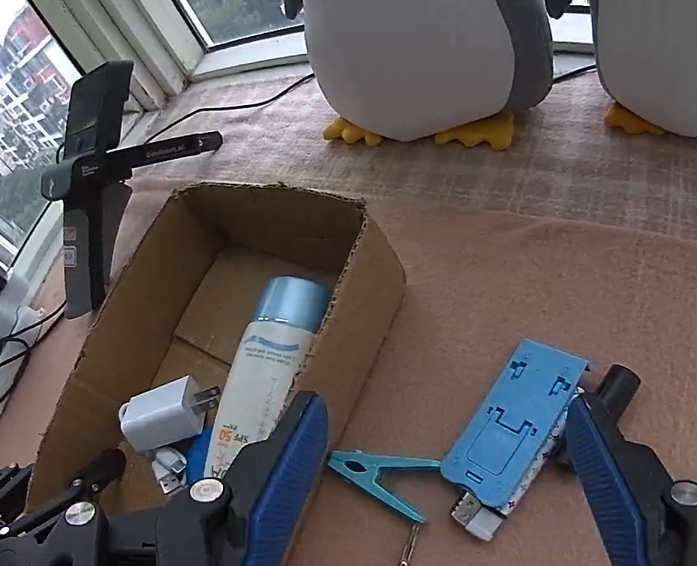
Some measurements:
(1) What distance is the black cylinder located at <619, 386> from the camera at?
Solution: 0.170 meters.
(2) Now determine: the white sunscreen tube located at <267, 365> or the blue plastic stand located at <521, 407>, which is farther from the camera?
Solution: The white sunscreen tube.
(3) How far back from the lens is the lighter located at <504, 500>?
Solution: 0.169 meters.
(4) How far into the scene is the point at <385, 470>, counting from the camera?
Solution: 0.209 meters.
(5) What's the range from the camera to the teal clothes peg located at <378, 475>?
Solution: 0.204 meters.
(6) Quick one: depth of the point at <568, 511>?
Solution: 0.167 meters.
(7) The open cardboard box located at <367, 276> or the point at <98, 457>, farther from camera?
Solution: The point at <98, 457>.
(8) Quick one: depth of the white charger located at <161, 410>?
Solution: 0.241 meters.
